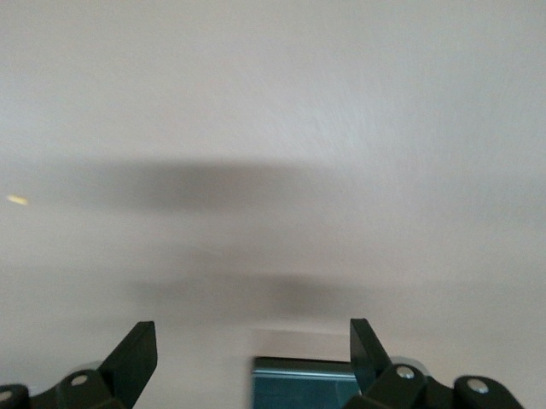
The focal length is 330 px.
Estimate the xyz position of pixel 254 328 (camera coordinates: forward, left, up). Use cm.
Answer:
(21.2, 1.3, -7.9)

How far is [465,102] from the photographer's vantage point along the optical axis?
0.612 feet

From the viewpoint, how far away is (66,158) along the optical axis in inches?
7.57

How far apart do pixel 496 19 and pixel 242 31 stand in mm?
138

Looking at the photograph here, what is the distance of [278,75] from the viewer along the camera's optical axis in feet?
0.604

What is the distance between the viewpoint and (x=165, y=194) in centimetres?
19.6

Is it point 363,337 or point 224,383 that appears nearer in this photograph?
point 363,337

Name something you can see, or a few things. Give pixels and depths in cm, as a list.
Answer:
- dark phone (304, 384): 21.4 cm

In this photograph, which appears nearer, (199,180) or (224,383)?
(199,180)

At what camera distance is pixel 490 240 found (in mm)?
201

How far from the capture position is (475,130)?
0.189 metres

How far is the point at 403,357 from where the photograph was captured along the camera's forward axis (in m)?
0.215

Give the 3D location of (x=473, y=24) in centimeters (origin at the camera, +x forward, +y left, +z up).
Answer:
(17.9, -10.9, 10.0)

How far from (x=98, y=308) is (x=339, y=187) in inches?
6.68

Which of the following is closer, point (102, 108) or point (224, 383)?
point (102, 108)

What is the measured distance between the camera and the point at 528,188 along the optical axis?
195mm

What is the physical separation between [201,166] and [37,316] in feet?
0.476

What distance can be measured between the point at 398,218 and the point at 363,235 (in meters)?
0.023
